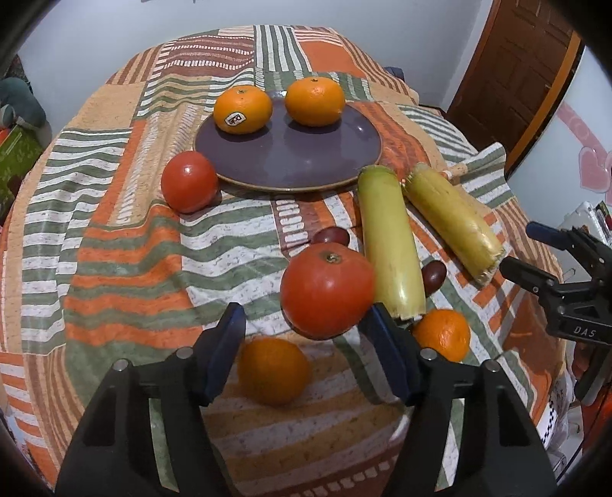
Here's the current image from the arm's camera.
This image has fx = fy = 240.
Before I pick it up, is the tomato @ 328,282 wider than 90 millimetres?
no

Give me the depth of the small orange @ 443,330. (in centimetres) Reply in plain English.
The distance from the camera to the small orange @ 443,330 is 10.4 centimetres.

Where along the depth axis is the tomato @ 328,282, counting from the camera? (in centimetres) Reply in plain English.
Seen from the camera, the tomato @ 328,282 lies at a depth of 10.2 centimetres.

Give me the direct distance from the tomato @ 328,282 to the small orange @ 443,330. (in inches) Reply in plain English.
Measured point to point, the tomato @ 328,282 and the small orange @ 443,330 are 2.7 inches apart.

